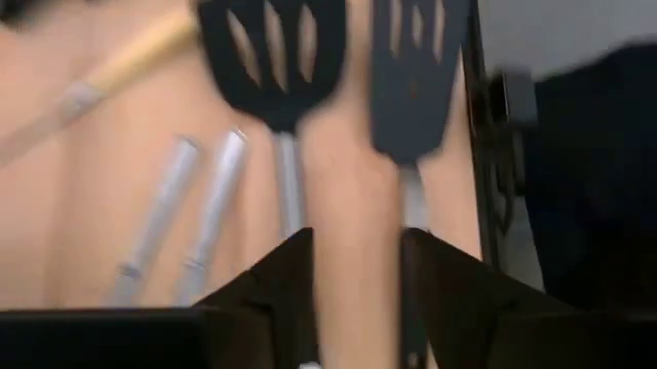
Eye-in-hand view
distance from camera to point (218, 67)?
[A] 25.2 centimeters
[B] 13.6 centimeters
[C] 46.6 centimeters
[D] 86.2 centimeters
[A]

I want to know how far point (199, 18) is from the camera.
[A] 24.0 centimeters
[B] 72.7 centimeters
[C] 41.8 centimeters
[A]

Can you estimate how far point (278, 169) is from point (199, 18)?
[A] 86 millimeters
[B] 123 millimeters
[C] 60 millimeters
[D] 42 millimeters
[B]

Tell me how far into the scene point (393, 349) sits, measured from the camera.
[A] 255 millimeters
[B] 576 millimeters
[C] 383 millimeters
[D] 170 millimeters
[A]

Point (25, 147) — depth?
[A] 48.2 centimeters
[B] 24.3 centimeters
[B]

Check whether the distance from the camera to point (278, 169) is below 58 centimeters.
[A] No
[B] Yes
[B]

